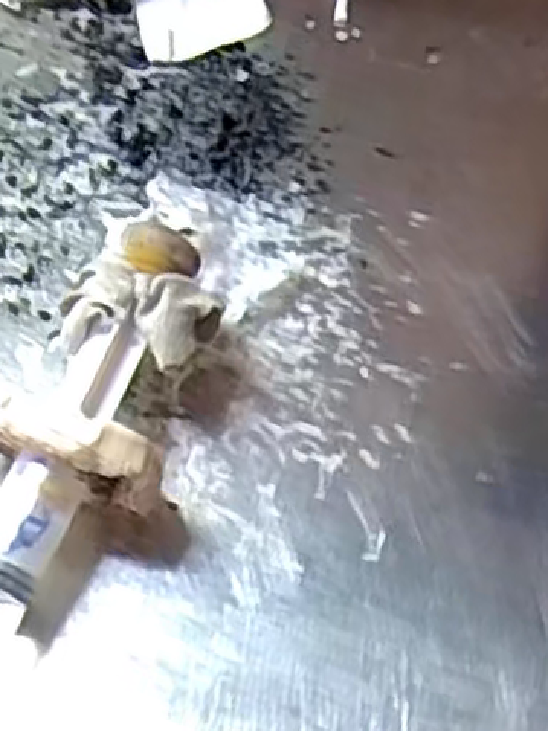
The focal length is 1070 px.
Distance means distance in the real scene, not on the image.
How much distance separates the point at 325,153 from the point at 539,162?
66mm

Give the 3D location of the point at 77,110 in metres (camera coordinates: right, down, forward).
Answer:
(-0.060, -0.077, 0.318)

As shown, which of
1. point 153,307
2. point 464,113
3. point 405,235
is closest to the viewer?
point 153,307

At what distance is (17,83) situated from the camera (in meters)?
0.321

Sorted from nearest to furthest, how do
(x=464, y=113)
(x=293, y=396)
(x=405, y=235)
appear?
(x=293, y=396), (x=405, y=235), (x=464, y=113)

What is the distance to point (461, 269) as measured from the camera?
0.298m

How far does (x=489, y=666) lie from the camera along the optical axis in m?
0.241

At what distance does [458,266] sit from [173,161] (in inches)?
3.42

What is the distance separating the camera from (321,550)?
0.250m

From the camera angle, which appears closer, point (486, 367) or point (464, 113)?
point (486, 367)

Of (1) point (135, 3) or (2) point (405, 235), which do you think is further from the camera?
(1) point (135, 3)

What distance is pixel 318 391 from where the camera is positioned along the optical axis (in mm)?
273

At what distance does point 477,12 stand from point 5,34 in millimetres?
158

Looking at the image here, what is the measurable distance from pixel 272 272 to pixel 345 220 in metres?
0.031

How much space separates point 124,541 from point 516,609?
0.295 ft

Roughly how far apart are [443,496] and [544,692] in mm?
48

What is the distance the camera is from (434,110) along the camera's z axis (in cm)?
33.6

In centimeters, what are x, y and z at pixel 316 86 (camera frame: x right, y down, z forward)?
(1.3, -8.8, 33.1)

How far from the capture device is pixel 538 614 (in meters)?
0.247

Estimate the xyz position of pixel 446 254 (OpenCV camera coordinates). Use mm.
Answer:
(48, -31, 301)

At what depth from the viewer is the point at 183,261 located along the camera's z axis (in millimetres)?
251

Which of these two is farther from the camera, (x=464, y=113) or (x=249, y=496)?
(x=464, y=113)

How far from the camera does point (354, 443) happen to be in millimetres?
267
